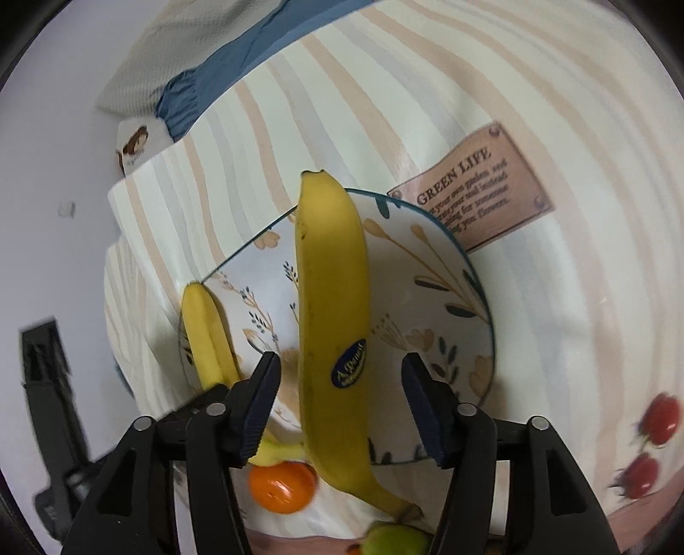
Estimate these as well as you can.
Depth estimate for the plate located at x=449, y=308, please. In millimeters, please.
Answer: The camera is 122 millimeters from the plate located at x=449, y=308.
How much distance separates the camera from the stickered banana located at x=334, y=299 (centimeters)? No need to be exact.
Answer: It's about 11 centimeters away.
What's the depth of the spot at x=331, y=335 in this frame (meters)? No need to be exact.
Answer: 0.11 meters.
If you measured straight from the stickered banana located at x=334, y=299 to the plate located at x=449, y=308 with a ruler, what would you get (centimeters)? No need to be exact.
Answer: About 6 centimeters.
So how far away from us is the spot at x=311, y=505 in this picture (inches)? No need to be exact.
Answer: The depth is 8 inches.
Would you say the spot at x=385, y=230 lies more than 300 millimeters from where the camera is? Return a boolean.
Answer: false
